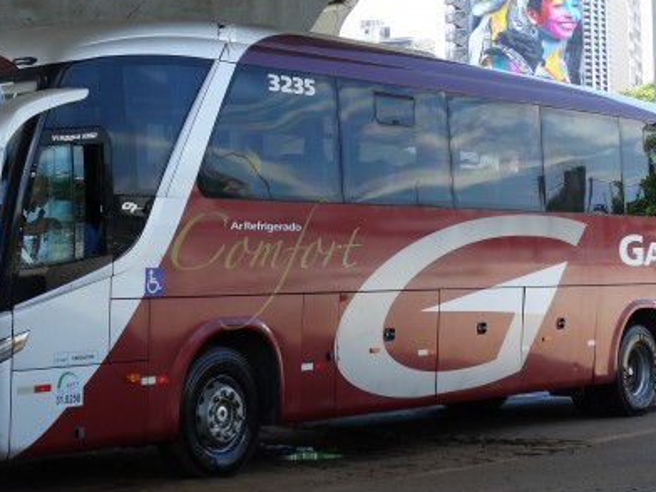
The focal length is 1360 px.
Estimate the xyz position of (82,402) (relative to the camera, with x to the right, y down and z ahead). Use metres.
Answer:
(-1.71, 1.09, 9.46)

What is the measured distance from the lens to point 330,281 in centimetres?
1176

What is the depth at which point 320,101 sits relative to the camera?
1177 cm

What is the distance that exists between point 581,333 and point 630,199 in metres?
1.94

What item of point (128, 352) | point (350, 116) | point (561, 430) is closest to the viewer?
point (128, 352)

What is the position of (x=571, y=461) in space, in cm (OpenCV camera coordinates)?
(210, 186, 1201)

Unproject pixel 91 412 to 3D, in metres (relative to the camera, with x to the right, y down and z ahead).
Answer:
(-1.66, 1.17, 9.52)

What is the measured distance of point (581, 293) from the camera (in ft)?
50.3

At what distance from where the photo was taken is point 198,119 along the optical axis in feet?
34.3

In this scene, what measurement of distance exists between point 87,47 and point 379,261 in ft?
12.4

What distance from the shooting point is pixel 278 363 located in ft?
36.5

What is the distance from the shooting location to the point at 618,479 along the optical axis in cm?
1084

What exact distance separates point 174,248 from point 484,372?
15.4 feet

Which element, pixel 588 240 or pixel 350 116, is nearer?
pixel 350 116

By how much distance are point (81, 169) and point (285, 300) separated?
241cm

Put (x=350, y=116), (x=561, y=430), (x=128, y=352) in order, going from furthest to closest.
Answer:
(x=561, y=430), (x=350, y=116), (x=128, y=352)

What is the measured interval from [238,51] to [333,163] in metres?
1.46

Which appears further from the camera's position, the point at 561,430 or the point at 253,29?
the point at 561,430

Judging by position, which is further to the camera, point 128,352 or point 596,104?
point 596,104

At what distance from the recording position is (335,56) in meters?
12.1

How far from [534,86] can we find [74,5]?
7260mm

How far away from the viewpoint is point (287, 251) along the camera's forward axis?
444 inches

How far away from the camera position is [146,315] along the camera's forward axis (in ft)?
32.7
